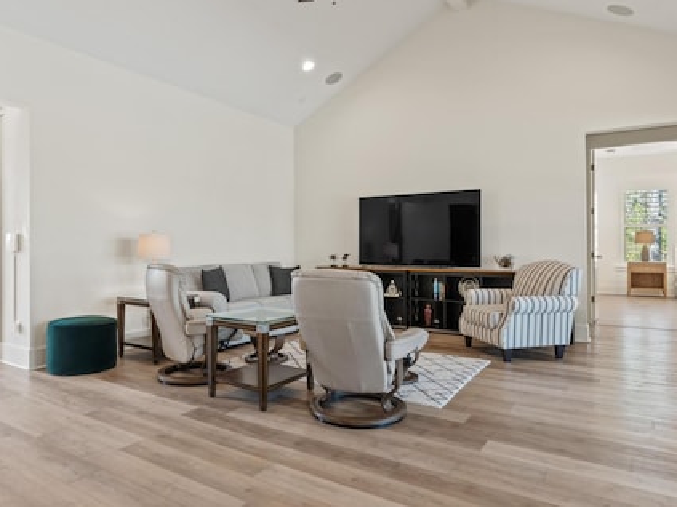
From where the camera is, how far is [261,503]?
2180mm

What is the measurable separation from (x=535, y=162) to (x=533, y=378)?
3081 mm

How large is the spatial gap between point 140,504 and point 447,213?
5.32 meters

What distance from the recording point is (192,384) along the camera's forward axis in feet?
13.0

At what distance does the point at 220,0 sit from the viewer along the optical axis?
16.1 feet

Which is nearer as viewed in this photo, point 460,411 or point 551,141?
point 460,411

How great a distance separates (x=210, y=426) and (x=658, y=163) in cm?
1101

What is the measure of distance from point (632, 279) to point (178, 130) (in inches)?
380

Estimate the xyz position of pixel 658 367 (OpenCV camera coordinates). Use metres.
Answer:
(2.97, 1.06, 4.73)

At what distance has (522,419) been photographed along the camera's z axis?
3.31 m

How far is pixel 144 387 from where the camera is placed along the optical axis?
394 centimetres

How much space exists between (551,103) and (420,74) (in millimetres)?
1822

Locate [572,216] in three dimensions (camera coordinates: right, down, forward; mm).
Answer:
(2816, -443, 6114)

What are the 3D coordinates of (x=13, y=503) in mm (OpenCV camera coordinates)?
(-1494, 1147, 2112)

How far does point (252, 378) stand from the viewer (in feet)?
12.2

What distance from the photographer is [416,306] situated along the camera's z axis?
6.80 meters

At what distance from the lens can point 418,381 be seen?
4180mm

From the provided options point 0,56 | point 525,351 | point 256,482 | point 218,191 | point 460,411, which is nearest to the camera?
point 256,482

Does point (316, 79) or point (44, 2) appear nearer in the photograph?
point (44, 2)

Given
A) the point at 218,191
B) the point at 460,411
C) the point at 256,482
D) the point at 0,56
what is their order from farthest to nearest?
the point at 218,191
the point at 0,56
the point at 460,411
the point at 256,482

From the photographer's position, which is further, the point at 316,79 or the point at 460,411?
the point at 316,79

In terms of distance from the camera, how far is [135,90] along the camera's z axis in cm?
539

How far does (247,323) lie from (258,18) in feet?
12.0
